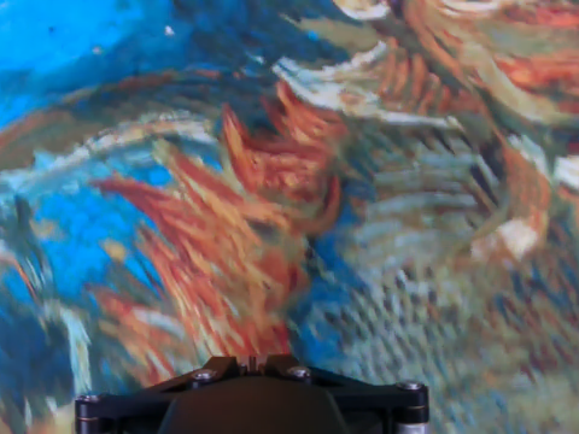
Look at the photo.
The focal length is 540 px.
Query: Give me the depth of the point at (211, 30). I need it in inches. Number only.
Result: 10.2
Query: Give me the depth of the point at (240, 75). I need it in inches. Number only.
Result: 10.3
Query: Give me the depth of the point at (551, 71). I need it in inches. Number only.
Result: 10.7
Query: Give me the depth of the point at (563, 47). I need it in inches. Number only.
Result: 10.7
